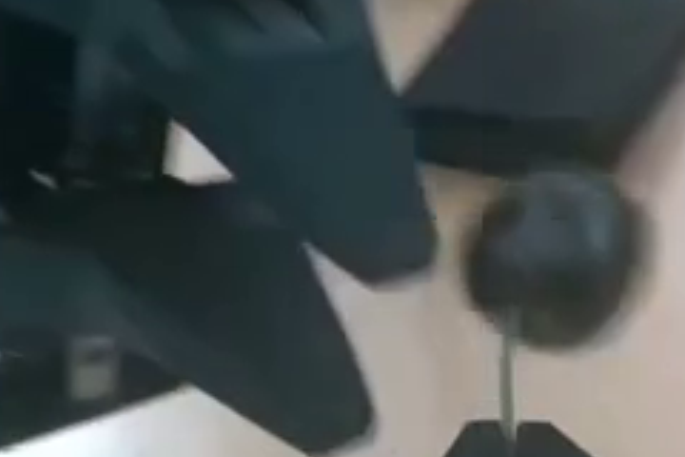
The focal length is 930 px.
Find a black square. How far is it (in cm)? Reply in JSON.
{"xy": [540, 84], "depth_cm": 37.2}
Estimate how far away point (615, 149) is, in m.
0.356
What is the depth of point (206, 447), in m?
0.378
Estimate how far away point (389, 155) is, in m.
0.118
